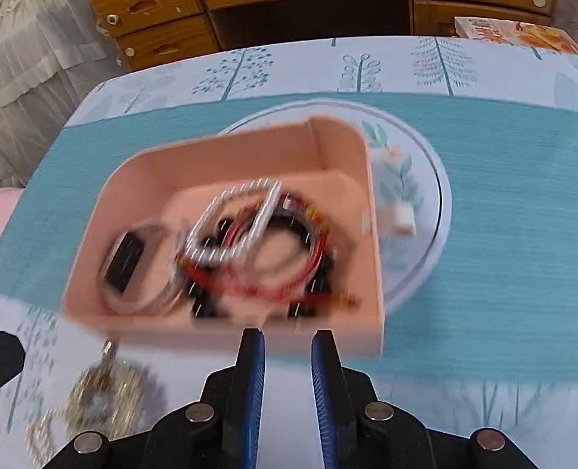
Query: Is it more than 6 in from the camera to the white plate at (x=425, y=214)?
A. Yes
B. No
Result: A
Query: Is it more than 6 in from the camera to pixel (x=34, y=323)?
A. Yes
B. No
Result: A
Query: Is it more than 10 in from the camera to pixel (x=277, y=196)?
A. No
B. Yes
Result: A
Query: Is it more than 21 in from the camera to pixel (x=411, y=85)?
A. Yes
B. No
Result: B
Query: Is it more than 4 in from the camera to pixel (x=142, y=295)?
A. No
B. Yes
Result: B
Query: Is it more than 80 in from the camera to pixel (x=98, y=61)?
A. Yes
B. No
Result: B
